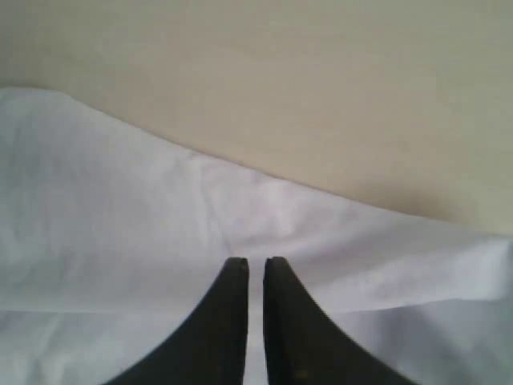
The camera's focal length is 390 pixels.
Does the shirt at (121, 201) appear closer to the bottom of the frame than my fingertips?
No.
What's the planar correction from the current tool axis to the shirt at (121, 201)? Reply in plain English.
Aligning the claw with the shirt at (121, 201) in gripper coordinates takes 8.1 cm to the left and 2.9 cm down.
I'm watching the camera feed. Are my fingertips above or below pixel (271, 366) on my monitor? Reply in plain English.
The fingertips appear above pixel (271, 366) in the image.
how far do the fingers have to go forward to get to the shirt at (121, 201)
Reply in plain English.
The gripper's remaining advance to be level with the shirt at (121, 201) is 12.6 cm.
